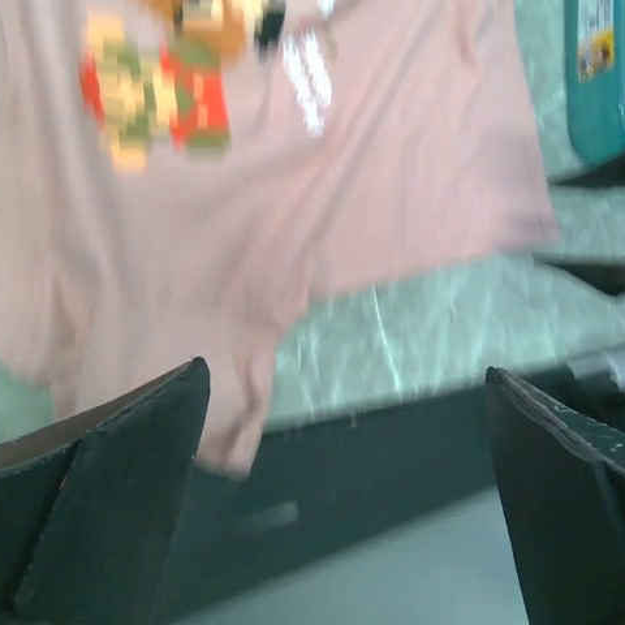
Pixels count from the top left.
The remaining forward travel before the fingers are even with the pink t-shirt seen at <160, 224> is 19.0 centimetres.
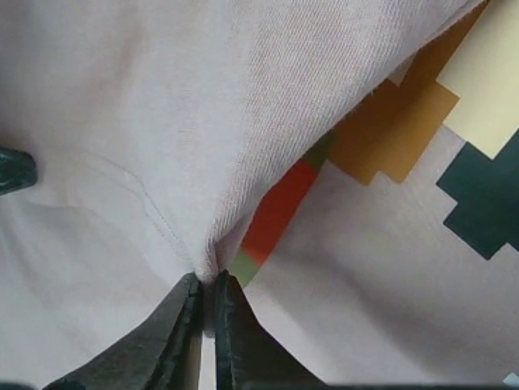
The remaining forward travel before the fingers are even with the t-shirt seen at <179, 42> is 6.0 centimetres.
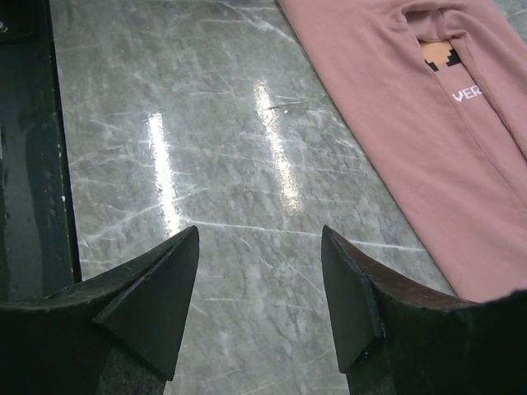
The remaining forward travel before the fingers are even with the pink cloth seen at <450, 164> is 17.5 centimetres.
